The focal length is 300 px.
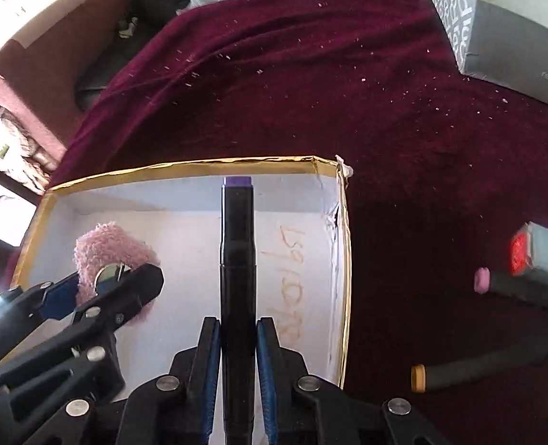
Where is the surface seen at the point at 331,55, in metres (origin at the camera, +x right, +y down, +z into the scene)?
(0.060, -0.164, 0.254)

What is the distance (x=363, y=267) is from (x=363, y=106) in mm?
131

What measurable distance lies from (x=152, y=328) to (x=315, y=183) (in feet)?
0.412

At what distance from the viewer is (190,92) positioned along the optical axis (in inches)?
10.18

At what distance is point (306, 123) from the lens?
0.217 meters

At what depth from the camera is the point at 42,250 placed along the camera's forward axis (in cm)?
17.4

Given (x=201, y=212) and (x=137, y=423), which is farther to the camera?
(x=201, y=212)

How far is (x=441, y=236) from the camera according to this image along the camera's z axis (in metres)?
0.156

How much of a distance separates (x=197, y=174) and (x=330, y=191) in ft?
0.249

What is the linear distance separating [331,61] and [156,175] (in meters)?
0.194

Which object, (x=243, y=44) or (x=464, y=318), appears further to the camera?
(x=243, y=44)

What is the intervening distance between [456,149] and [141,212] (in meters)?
0.233

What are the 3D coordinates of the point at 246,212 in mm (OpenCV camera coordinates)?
(-10, -4, 110)

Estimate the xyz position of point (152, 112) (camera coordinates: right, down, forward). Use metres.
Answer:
(-0.110, -0.106, 0.248)

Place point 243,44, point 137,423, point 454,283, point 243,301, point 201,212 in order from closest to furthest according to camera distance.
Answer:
point 137,423 < point 243,301 < point 454,283 < point 201,212 < point 243,44

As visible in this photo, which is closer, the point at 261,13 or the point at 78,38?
the point at 261,13

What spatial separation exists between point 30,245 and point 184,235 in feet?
0.405

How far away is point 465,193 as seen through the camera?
6.50 inches

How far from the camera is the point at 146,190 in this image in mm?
182

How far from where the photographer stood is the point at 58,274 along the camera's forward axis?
0.183 meters

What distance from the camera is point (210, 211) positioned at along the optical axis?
0.619ft

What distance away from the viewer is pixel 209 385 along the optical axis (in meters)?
0.072

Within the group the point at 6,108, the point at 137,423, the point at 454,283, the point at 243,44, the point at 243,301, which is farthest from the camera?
the point at 6,108
